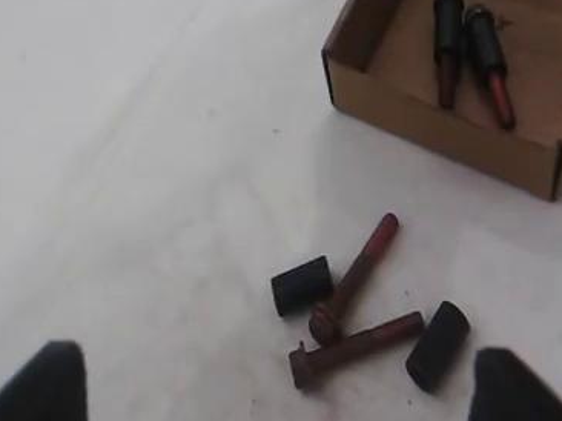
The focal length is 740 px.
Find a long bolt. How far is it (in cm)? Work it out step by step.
Pixel: (326, 314)
Edges: (316, 341), (385, 214)
Span in pixels = sqrt((385 - 316)^2 + (341 - 214)^2) = 145 px
True span: about 7.5 cm
Distance from the camera = focal length * true span / span in pixels = 740 * 7.5 / 145 = 38.3 cm
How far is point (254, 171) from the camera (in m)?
0.42
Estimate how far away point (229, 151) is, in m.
0.43
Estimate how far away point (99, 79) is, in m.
0.49
